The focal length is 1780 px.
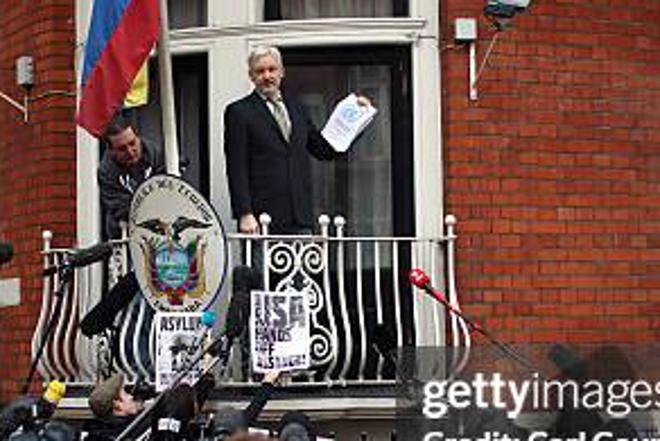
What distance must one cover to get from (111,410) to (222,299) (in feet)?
4.17

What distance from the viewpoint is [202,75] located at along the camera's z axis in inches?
442

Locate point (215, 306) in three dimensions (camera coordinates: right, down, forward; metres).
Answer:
(-0.63, 0.47, 9.81)

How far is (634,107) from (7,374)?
4550 millimetres

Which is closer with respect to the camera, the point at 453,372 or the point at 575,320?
the point at 453,372

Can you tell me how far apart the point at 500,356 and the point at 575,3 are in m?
3.47

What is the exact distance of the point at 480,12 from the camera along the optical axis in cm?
1077

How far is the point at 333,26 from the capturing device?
1074 centimetres

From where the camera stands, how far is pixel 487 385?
6.41 metres

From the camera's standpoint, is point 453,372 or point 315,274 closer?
point 453,372

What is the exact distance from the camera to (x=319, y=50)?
10865mm

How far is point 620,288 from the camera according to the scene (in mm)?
10854

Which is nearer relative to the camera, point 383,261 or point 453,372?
point 453,372

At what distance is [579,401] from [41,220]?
6009 mm

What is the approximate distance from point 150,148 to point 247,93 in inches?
26.5

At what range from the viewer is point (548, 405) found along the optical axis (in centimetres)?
636

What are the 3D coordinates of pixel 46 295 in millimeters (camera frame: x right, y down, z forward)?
(-1796, 472, 11236)

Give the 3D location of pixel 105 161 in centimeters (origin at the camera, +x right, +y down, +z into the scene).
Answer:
(-135, -35, 1069)

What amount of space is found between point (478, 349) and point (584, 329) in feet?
4.80

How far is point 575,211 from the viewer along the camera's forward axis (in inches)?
426

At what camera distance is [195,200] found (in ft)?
31.0
